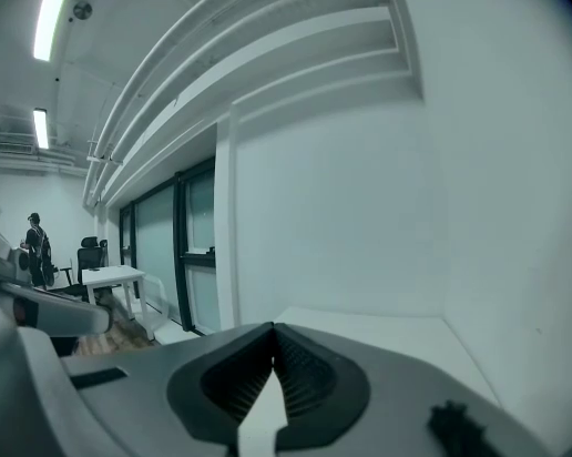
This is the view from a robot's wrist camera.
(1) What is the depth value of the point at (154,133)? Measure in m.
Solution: 1.152
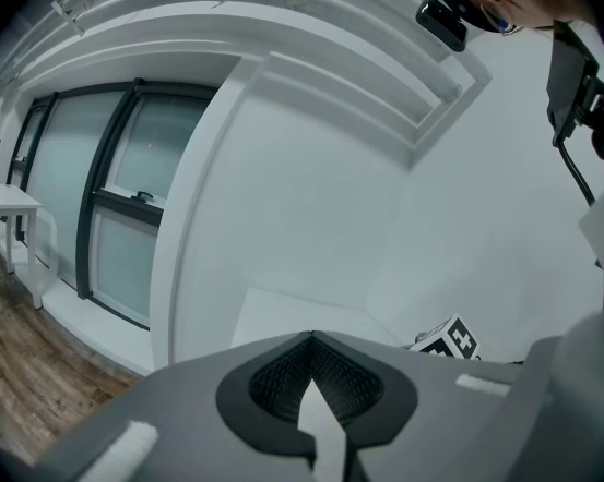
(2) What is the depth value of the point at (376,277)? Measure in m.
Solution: 0.807
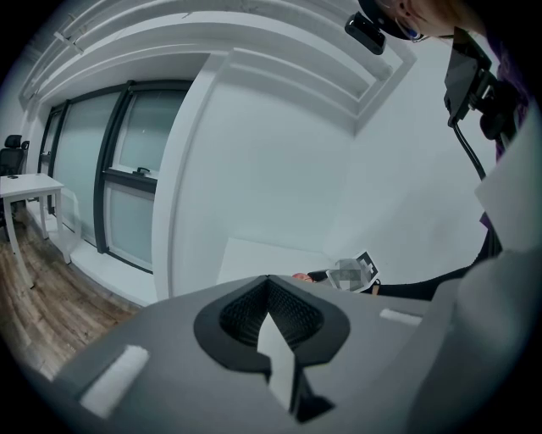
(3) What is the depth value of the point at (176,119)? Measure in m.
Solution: 0.473
